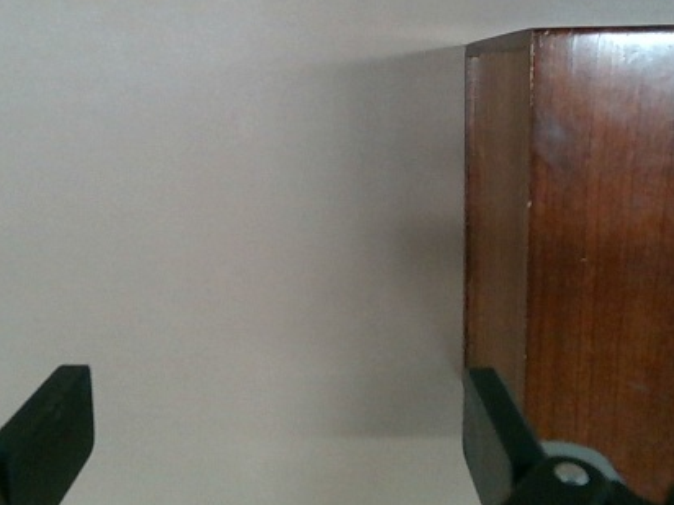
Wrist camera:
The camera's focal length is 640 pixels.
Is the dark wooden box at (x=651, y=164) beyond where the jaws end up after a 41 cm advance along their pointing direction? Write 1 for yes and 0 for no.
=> 0
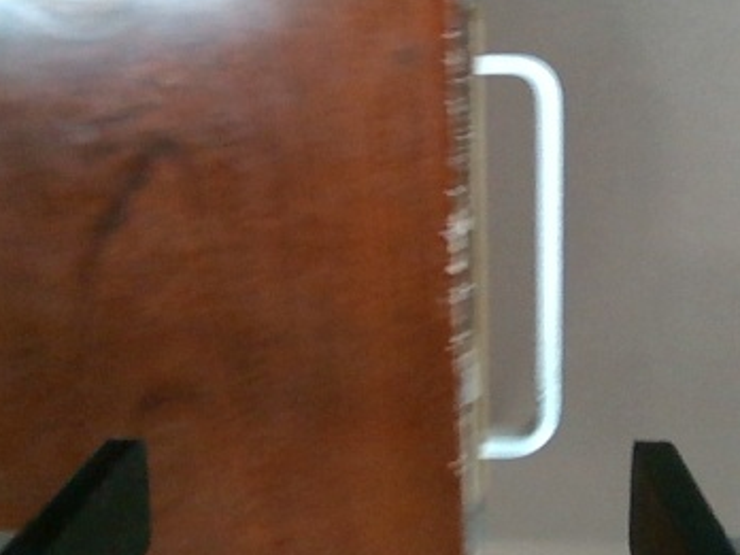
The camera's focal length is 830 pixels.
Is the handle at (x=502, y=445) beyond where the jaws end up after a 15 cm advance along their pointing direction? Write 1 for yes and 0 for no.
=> 1
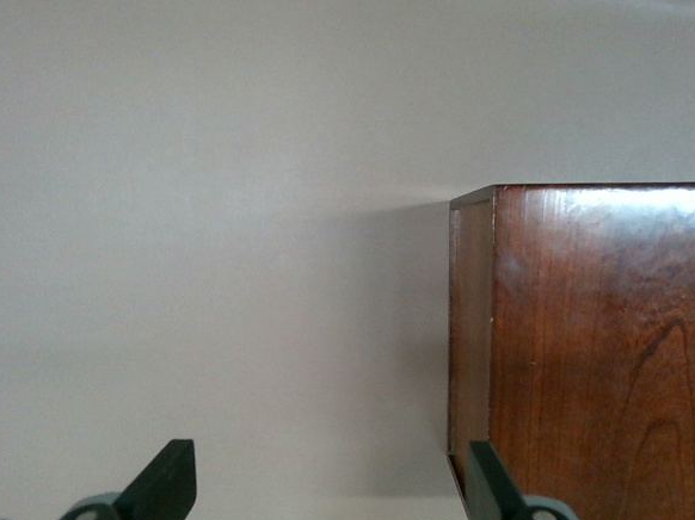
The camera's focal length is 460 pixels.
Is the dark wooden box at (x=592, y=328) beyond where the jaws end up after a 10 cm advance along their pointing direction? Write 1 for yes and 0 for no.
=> 1
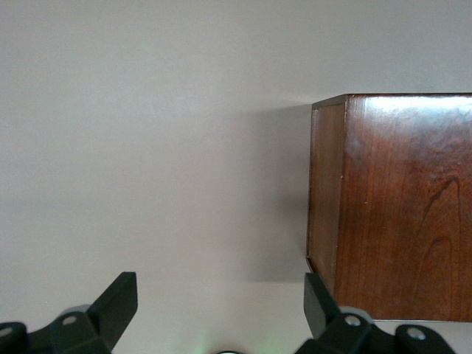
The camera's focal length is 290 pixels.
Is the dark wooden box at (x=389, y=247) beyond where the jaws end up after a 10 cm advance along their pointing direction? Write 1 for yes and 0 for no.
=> 1
